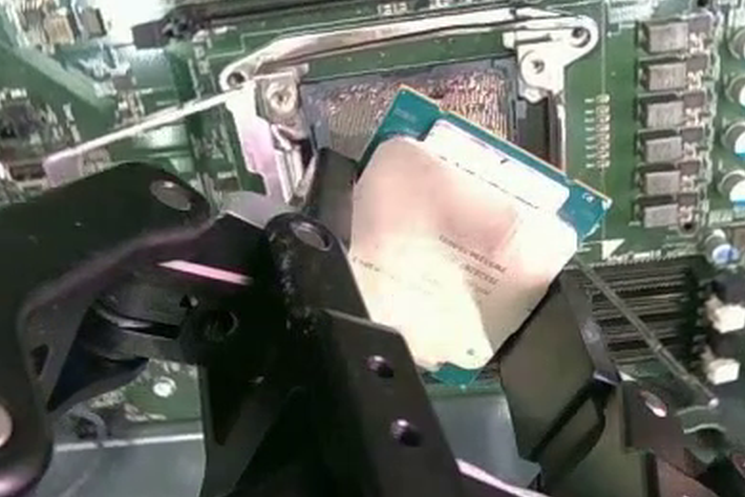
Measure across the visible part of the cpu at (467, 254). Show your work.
True size ≈ 4.3 cm
Edges: (354, 191), (541, 296)
Apparent size = √((541 - 354)² + (296 - 191)²) = 214 px
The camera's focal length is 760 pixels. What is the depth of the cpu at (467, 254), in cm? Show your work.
Depth = focal length · true size / apparent size = 760 · 4.3 / 214 = 15.3 cm
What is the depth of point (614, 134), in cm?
21.6
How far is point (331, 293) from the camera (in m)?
0.103
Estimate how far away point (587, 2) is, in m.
0.198
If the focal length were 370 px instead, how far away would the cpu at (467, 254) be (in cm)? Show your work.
Depth = focal length · true size / apparent size = 370 · 4.3 / 214 = 7.4 cm
